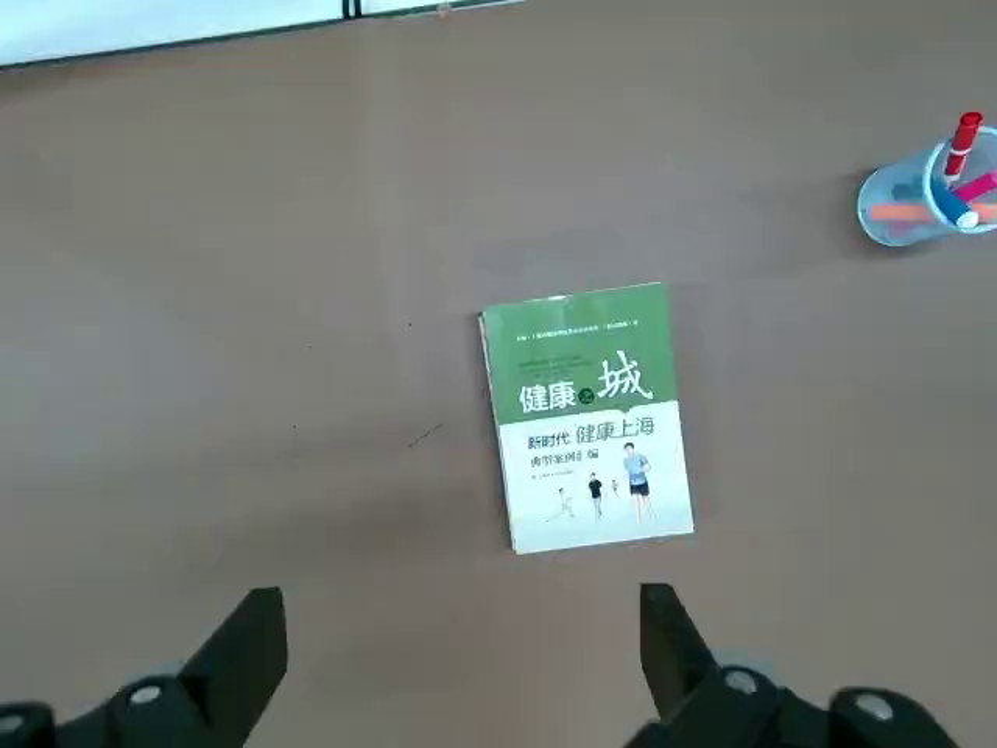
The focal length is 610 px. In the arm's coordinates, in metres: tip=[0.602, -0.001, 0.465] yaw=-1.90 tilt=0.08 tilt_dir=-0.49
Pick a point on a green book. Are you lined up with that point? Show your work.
Green book: at (588, 415)
Where the gripper would land: (488, 414)
Offset right in the picture ≈ 0.095 m
Offset up in the picture ≈ 0.002 m
Picture right, in the arm's axes = (cos(yaw), sin(yaw)) = (cos(-1.90), sin(-1.90)) = (-0.323, -0.946)
Picture up, in the arm's axes = (-sin(yaw), cos(yaw)) = (0.946, -0.323)
Move = offset right × picture right + offset up × picture up = 0.095 × (-0.323, -0.946) + 0.002 × (0.946, -0.323) = (-0.029, -0.091) m
Target = tip + move = (0.602, -0.001) + (-0.029, -0.091) = (0.573, -0.092) m
Length of the move = √((-0.029)² + (-0.091)²) = 0.096 m
Lined up (within 0.02 m)? 0.096 ≥ 0.02, so no
